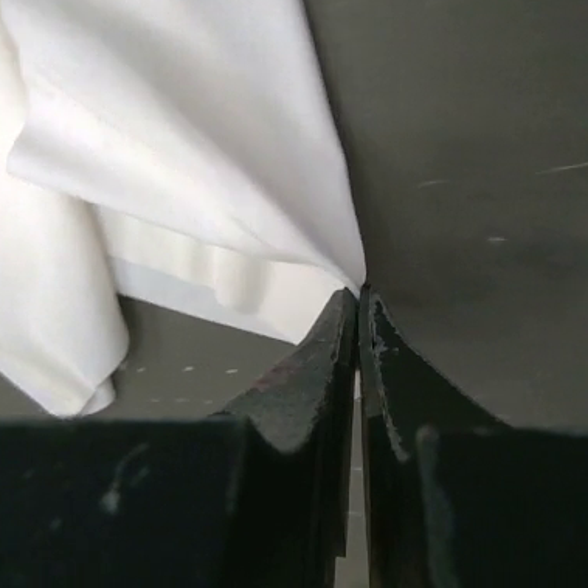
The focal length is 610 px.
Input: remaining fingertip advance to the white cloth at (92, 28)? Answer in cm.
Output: 5.1 cm
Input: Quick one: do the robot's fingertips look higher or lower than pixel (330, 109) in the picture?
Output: Lower
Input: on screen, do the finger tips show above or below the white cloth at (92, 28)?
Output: Below
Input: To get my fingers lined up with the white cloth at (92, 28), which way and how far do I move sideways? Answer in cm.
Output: Left 6.5 cm
